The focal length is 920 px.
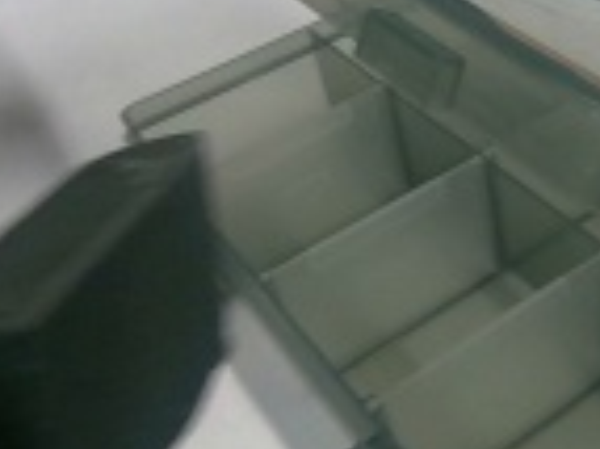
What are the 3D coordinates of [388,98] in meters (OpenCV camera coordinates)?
(0.026, -0.036, 0.265)

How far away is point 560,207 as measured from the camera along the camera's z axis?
205mm

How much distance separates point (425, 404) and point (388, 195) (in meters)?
0.108

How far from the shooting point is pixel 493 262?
24.6 centimetres

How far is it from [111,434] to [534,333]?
0.129 meters

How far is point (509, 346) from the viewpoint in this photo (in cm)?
18.9

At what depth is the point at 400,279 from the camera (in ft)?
0.770

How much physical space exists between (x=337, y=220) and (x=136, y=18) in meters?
0.196

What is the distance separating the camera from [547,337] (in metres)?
0.194

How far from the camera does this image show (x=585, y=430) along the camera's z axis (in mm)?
206

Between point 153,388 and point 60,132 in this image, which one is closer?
point 153,388

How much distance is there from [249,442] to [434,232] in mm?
69

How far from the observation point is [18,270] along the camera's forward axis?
76 mm

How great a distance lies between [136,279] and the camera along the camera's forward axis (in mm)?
83

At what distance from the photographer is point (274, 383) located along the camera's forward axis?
0.810 ft

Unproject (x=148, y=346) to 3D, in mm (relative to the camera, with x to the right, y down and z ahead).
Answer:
(-12, 11, 85)

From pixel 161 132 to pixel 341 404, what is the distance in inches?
4.93

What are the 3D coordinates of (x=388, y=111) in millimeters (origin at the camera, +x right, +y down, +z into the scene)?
(26, -33, 268)

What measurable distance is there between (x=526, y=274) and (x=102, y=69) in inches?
8.96
